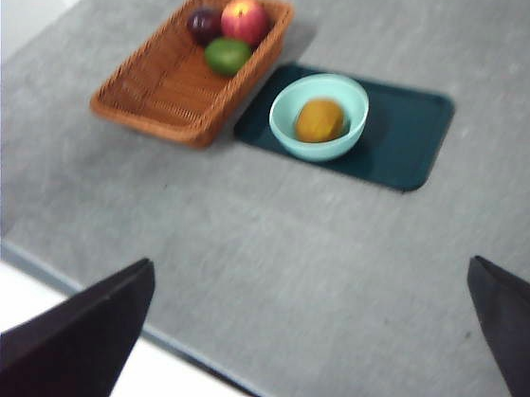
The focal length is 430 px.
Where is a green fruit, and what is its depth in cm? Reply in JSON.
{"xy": [228, 55], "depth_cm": 60.6}
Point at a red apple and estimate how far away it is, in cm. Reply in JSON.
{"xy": [246, 20], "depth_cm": 61.9}
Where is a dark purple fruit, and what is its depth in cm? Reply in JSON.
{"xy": [202, 25], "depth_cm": 64.9}
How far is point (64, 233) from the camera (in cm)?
53.5
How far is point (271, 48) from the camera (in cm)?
63.3
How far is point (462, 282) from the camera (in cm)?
42.7
